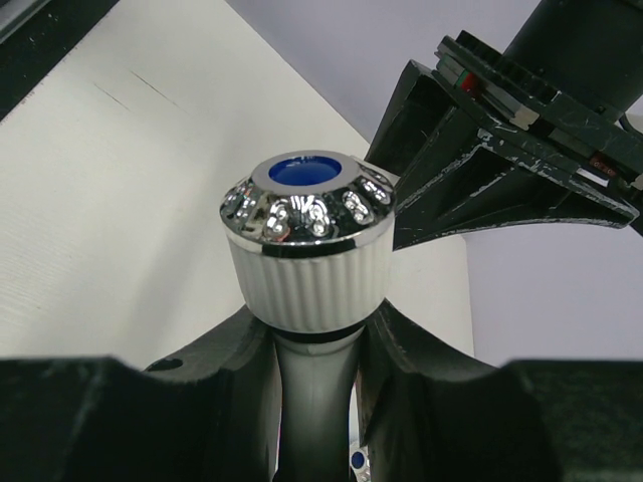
depth reading for the white faucet seen at column 306, row 246:
3 inches
farther target (pixel column 263, row 415, pixel column 449, row 244):
pixel column 449, row 244
distant one of pixel column 426, row 94, pixel column 208, row 306:
pixel column 208, row 306
distance camera to pixel column 416, row 163:
7 inches
closest between pixel column 498, row 247 and pixel column 357, row 291:
pixel column 357, row 291
Euclidean pixel column 498, row 247–the white faucet seen at column 306, row 246:
30 inches
3D dist pixel column 263, row 415 to pixel column 449, row 244:
28 inches
